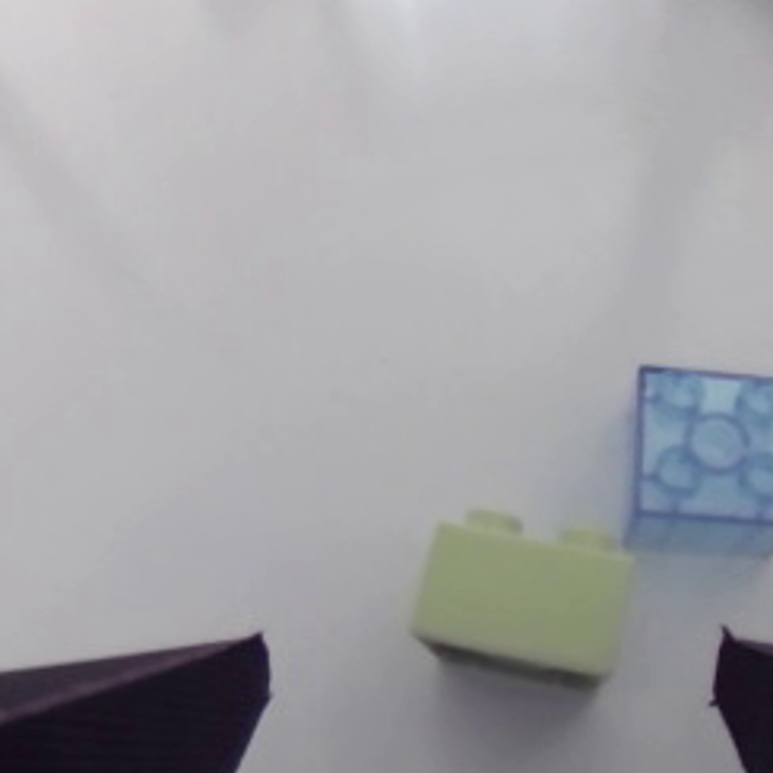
<question>Taking horizontal pixel position as a number rising toward the right, does the small yellow-green plastic duplo brick @ (524, 597) score higher than the translucent blue plastic duplo brick @ (714, 448)?</question>
<answer>no</answer>
<question>If the small yellow-green plastic duplo brick @ (524, 597) and the translucent blue plastic duplo brick @ (714, 448) swapped places, on which side of the translucent blue plastic duplo brick @ (714, 448) would the small yellow-green plastic duplo brick @ (524, 597) then be in the image, right or left?</question>
<answer>right</answer>
